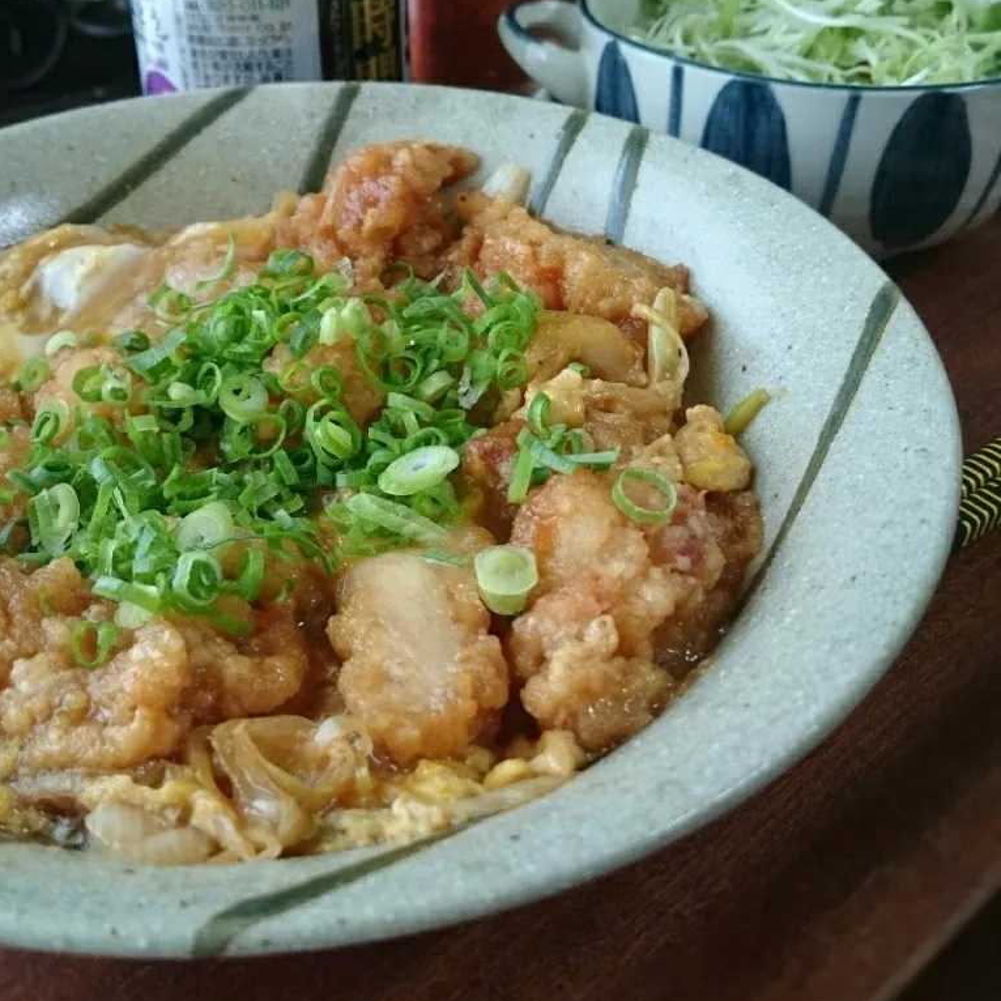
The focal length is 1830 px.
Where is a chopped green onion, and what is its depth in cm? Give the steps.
Position in the image: (391, 516)
Edge pixels: (345, 501), (441, 535)
Span in the image = sqrt((441 - 345)^2 + (535 - 501)^2) = 102 px
Physical span: about 1.8 cm
Depth = focal length * physical span / span in the image = 1830 * 1.8 / 102 = 32.3 cm
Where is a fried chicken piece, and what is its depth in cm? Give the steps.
Position in the image: (607, 605)
Edge pixels: (580, 744), (664, 441)
Span in the image = sqrt((664 - 580)^2 + (744 - 441)^2) = 314 px
Physical span: about 5.2 cm
Depth = focal length * physical span / span in the image = 1830 * 5.2 / 314 = 30.3 cm
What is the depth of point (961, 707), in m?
0.312
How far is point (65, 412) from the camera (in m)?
0.347
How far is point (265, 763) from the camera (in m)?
0.291
